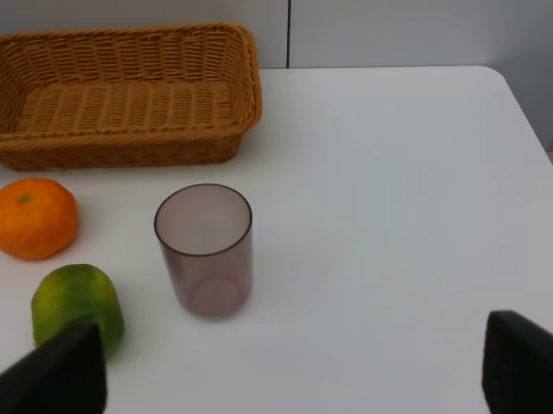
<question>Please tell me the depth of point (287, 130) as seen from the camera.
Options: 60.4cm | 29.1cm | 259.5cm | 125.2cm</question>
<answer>60.4cm</answer>
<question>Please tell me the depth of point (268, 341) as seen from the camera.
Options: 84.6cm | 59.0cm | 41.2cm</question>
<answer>41.2cm</answer>
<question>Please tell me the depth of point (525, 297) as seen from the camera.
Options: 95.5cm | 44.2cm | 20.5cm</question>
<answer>44.2cm</answer>
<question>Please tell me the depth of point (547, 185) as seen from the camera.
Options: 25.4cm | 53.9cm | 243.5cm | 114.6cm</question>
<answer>53.9cm</answer>
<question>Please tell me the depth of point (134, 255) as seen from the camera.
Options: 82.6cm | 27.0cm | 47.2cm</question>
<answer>47.2cm</answer>
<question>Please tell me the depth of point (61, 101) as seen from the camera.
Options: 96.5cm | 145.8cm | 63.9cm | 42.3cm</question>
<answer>63.9cm</answer>
